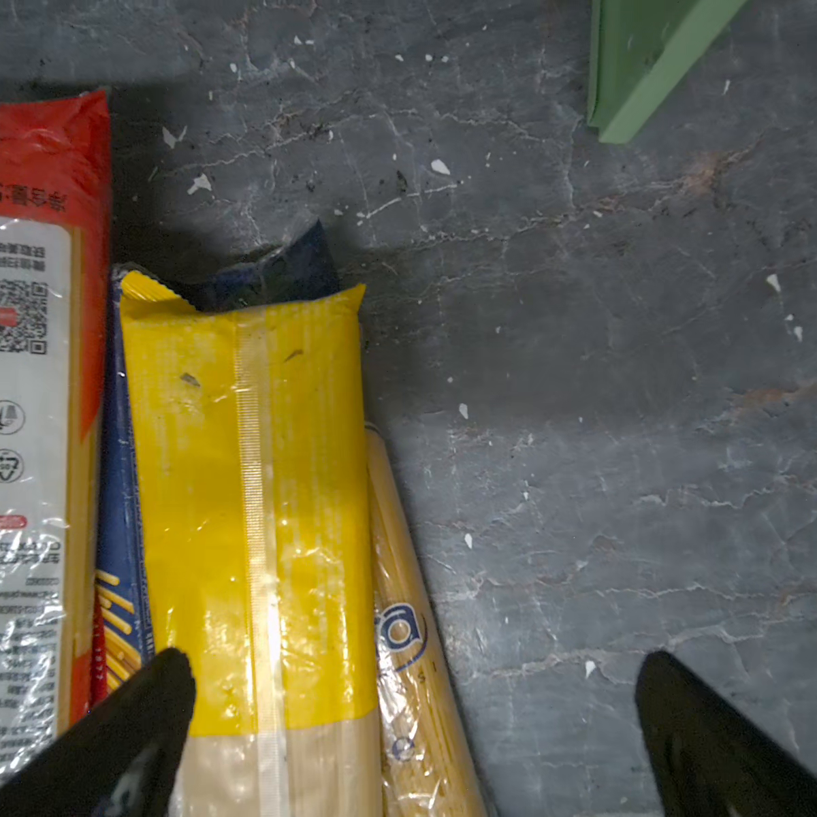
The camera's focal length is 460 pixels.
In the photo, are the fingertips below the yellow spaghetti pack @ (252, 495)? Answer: Yes.
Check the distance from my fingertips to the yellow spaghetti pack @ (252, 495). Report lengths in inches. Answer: Looks like 3.6 in.
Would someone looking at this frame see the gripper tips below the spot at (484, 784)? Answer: No.
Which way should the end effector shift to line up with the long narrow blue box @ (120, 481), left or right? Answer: It's left for the long narrow blue box @ (120, 481).
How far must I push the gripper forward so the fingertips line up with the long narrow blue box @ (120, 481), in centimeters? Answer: 8.5 cm in the pointing direction.
